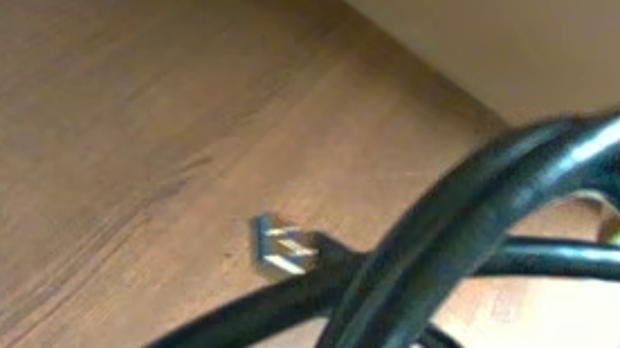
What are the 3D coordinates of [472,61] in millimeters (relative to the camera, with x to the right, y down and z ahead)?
(195, -132, 904)

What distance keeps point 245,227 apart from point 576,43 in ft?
1.508

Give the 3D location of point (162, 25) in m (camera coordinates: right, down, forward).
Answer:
(-0.145, -0.143, 0.735)

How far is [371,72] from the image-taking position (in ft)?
2.809

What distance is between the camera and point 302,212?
2.138ft

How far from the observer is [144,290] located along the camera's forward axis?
0.523m

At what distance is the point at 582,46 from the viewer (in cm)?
83.8

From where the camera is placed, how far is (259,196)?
641 millimetres

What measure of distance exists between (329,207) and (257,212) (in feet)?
0.253

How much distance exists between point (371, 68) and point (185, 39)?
0.758 ft

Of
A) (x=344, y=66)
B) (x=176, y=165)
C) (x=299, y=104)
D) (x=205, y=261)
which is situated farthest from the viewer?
(x=344, y=66)

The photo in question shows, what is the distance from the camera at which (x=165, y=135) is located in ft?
2.090

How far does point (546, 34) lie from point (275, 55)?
0.311 metres

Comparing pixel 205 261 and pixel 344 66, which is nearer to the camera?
pixel 205 261

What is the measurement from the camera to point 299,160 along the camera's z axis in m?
0.696

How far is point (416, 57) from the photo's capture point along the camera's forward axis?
36.42 inches

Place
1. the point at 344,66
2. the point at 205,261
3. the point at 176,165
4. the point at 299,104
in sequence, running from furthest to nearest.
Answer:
the point at 344,66 > the point at 299,104 > the point at 176,165 > the point at 205,261

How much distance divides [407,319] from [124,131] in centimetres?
56.6

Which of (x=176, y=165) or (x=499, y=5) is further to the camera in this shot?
(x=499, y=5)

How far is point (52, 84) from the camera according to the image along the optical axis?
2.026 ft

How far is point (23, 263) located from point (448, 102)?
557 mm

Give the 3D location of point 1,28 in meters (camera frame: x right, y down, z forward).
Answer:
(-0.264, -0.123, 0.634)
